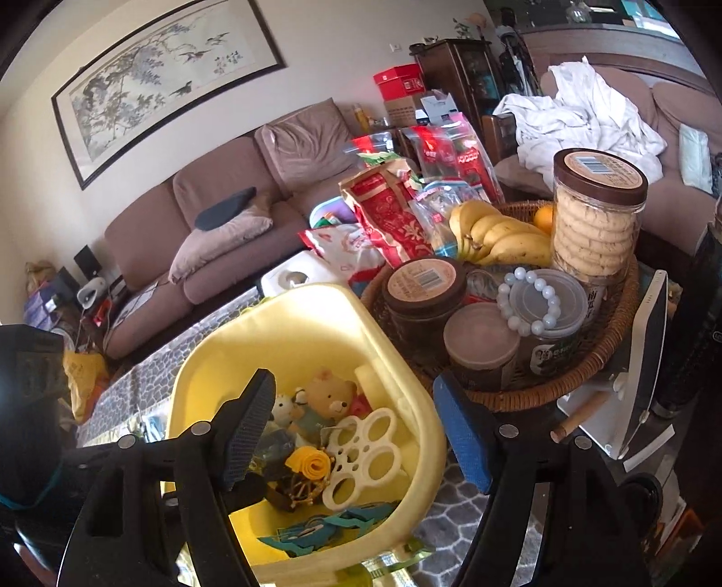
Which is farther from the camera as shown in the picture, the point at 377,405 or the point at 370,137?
the point at 370,137

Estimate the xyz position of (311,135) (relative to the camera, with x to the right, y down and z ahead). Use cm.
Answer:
(-25.1, -97.0, 142.8)

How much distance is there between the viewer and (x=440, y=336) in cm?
28.9

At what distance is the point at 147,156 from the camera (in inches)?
50.19

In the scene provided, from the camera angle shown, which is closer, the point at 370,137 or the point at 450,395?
the point at 450,395

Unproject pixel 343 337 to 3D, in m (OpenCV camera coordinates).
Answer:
(-0.012, 0.042, 0.302)

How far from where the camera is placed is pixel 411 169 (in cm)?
39.9

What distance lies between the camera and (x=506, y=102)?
2.802 ft

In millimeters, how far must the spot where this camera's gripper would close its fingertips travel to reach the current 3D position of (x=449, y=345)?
154

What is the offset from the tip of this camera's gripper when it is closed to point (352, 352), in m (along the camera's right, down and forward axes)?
(-0.003, 0.022, 0.179)

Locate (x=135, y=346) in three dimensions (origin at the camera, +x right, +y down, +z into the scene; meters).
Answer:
(-1.054, 0.225, 1.024)

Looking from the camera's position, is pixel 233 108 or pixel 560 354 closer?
pixel 560 354

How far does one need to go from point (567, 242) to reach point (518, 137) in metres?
1.064

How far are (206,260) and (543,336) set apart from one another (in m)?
1.162

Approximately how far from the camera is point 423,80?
5.084ft

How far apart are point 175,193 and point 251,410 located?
5.928ft

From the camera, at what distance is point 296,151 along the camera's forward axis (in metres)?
1.429

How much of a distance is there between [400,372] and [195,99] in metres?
2.070

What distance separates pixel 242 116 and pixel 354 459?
197.4 centimetres

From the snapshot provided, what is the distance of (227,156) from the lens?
142.7cm

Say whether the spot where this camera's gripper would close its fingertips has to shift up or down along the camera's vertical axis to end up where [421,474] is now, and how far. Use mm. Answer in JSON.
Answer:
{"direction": "down", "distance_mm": 48}

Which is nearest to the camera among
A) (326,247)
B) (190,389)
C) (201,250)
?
(190,389)

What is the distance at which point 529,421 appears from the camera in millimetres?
232

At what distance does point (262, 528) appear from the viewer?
186 mm

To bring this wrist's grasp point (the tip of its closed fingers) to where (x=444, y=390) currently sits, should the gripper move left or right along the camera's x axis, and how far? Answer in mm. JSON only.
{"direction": "right", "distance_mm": 35}

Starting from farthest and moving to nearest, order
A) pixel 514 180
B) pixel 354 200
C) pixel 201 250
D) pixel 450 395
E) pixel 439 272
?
1. pixel 201 250
2. pixel 514 180
3. pixel 354 200
4. pixel 439 272
5. pixel 450 395

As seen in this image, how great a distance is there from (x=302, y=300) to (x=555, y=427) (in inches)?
12.19
